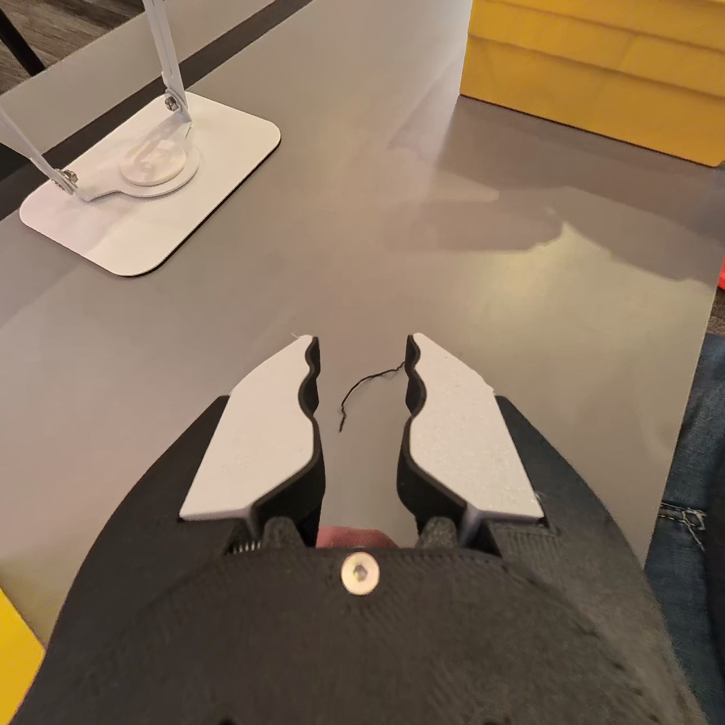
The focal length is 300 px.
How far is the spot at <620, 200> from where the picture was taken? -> about 0.283 meters
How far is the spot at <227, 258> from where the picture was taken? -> about 0.267 meters
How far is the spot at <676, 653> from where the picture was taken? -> about 0.175 meters
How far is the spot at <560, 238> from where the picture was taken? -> about 0.268 meters
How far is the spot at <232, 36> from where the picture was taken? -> about 0.402 meters
